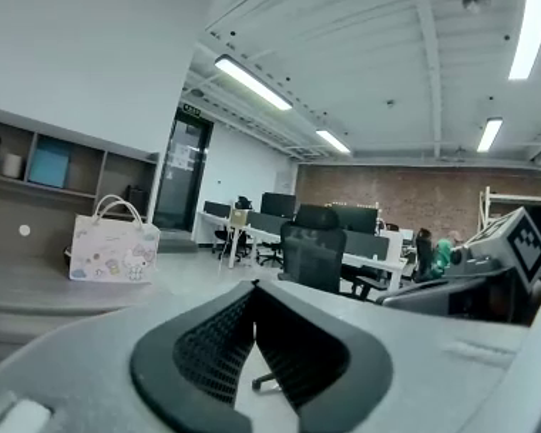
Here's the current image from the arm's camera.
| farther from viewpoint the point at x=212, y=120 vs the point at x=366, y=157 | The point at x=366, y=157 |
| depth difference (the point at x=305, y=155 farther than the point at x=301, y=257) | 3.97 m |
| shallower of the point at x=419, y=212 and the point at x=328, y=30 | The point at x=328, y=30 |
| measured distance the point at x=366, y=157 to the point at x=301, y=257 | 4.33 m |
